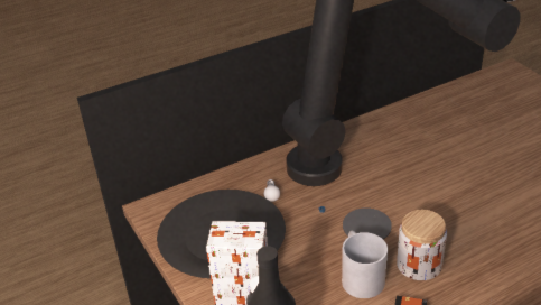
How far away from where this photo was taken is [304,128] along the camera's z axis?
61.27 inches

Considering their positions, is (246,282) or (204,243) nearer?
(246,282)

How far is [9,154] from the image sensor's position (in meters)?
2.831

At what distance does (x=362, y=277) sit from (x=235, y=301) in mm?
236

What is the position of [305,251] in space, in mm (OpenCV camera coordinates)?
(70, 200, 1469)

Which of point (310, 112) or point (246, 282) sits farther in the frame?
point (310, 112)

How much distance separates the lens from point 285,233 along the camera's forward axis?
1.492 metres

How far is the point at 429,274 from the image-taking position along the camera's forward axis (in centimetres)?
137.4

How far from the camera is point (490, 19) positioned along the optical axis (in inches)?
54.89

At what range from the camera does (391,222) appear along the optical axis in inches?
59.93

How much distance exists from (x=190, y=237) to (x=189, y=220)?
0.049 m

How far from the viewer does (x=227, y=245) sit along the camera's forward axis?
126.1 cm

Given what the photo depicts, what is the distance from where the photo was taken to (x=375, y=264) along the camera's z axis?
131.1cm

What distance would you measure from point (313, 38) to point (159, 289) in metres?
0.871

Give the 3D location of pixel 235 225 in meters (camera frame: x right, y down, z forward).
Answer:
(-0.061, 0.130, 1.297)

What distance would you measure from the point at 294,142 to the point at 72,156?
131.3 centimetres

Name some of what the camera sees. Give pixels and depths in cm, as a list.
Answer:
- coaster (367, 222): 152.0 cm
- plate (195, 223): 154.7 cm
